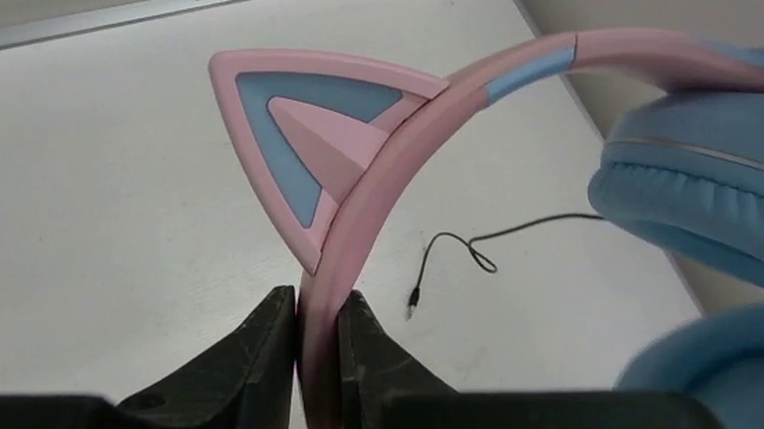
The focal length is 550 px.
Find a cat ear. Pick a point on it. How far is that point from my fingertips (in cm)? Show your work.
Where the fingertips would meet: at (326, 298), depth ≈ 14.9 cm
Cat ear: at (308, 115), depth ≈ 12.7 cm
Ahead = object depth - fingertip depth = 12.7 - 14.9 = -2.2 cm
Right of the fingertips ≈ -0.3 cm
Down from the fingertips ≈ -4.5 cm
Total distance = sqrt(ahead^2 + right^2 + down^2) = sqrt((-2.2)^2 + (-0.3)^2 + (-4.5)^2) = 5.0 cm
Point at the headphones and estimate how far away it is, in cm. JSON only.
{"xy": [333, 132], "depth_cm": 12.8}
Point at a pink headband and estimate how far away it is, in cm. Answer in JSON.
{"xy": [364, 161], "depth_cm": 13.0}
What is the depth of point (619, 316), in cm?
62.0
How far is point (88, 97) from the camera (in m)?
0.533
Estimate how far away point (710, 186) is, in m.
0.135
